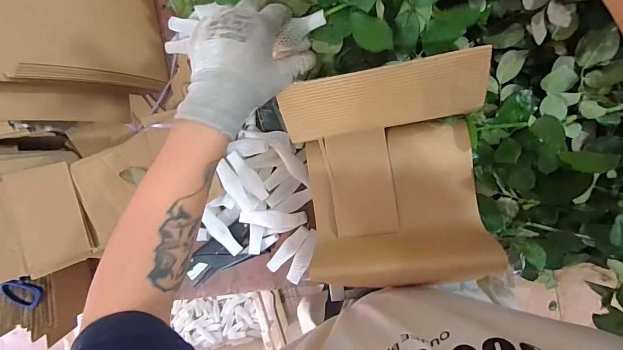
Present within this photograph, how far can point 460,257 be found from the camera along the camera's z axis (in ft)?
1.307

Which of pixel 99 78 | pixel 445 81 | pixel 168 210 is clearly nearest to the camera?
pixel 168 210

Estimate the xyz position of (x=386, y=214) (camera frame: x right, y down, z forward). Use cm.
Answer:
(9.8, 5.1, 44.7)

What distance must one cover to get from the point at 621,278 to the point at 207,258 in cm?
60.0

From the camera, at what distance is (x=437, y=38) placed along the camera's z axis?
36.8 centimetres

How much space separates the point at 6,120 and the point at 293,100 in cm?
46.2

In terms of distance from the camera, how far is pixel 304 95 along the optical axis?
35.5 cm

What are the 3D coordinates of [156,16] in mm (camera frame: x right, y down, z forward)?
(-278, -283, 612)

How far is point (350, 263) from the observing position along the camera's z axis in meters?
0.449

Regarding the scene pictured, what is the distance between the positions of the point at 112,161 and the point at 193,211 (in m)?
0.290

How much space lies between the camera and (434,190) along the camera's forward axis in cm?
44.3

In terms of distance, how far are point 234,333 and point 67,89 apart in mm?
1248

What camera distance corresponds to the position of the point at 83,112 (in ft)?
1.833

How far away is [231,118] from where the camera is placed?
0.996ft

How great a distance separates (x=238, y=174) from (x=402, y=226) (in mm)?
260

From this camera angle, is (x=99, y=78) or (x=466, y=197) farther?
(x=99, y=78)

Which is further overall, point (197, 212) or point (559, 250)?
point (559, 250)

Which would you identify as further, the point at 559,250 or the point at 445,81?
the point at 559,250

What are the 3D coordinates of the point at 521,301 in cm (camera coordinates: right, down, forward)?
(82.8, 49.7, 134.8)

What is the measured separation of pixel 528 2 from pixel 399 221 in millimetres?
299

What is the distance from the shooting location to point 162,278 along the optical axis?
1.000 feet

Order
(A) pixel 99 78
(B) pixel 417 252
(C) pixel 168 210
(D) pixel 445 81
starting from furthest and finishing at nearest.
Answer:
(A) pixel 99 78, (B) pixel 417 252, (D) pixel 445 81, (C) pixel 168 210

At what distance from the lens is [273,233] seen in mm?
570
